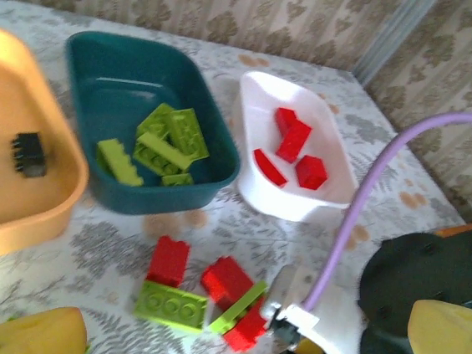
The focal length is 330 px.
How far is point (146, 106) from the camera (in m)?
0.448
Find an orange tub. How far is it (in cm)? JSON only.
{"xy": [7, 212], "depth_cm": 29.2}
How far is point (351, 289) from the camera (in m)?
0.415
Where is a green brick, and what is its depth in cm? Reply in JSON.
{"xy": [173, 307], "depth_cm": 29.9}
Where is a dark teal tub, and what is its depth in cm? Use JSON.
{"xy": [123, 75], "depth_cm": 44.5}
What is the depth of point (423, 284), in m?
0.152
